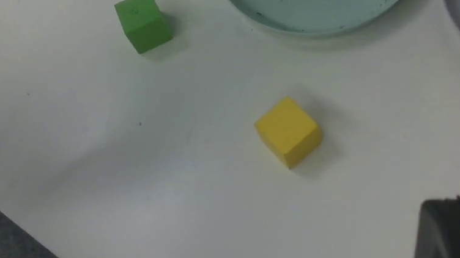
Q: Find the green cube. Give the pixel, then the depth in centimetres. Answer "missing" if you can't see it.
A: <142, 21>, 48cm
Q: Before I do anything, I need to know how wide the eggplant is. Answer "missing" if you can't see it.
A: missing
